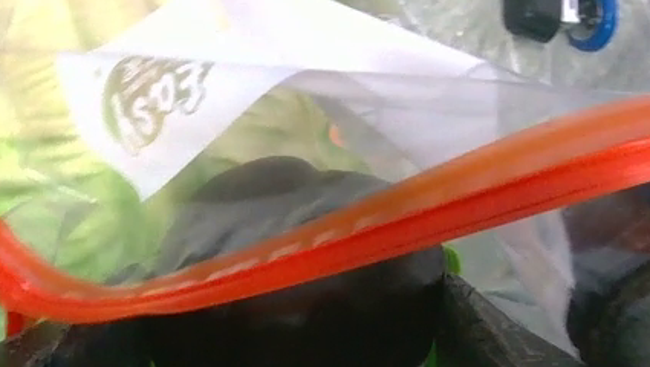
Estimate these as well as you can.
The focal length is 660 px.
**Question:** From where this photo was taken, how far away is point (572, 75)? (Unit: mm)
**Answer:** about 423 mm

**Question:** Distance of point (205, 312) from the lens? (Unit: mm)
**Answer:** about 119 mm

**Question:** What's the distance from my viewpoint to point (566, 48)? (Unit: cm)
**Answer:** about 42.1 cm

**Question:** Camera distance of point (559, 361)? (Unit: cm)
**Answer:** about 9.3 cm

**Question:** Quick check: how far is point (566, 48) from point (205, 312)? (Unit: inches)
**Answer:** about 14.4 in

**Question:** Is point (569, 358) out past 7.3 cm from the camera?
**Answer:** yes

